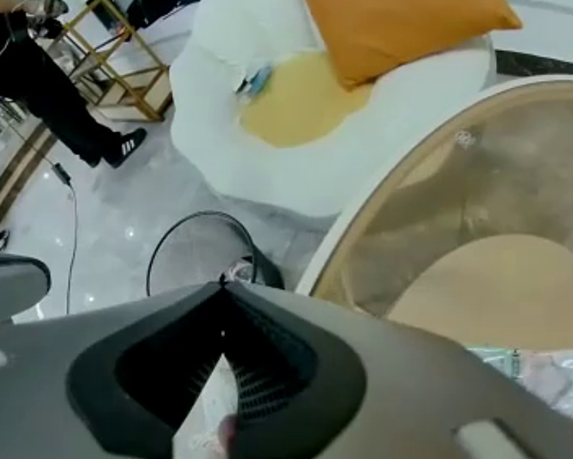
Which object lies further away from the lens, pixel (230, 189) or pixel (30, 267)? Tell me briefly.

That would be pixel (230, 189).

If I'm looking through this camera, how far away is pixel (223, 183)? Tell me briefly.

Looks like 61.5 centimeters.

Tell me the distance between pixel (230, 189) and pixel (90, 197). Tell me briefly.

Approximately 100.2 centimeters.

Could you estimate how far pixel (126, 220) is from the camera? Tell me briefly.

Somewhere near 91.0 centimeters.

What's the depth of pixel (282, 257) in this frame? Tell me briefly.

68.6 centimeters, roughly.

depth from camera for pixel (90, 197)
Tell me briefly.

The camera is 105.7 centimeters from pixel (90, 197).

